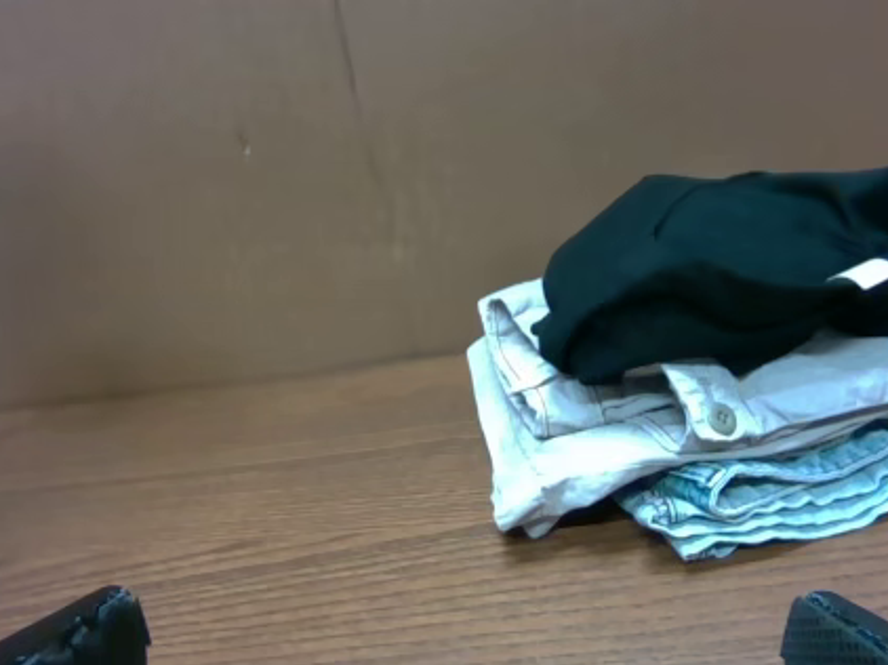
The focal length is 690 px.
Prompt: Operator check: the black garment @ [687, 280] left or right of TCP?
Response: right

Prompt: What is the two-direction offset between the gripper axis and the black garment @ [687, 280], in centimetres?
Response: 10.6 centimetres right; 2.4 centimetres down

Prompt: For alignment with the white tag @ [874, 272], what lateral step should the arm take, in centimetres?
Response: 19.4 centimetres right

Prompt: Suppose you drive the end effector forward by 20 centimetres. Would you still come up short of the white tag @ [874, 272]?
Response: yes

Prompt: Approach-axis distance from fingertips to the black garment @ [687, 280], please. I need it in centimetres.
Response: 24.8 centimetres

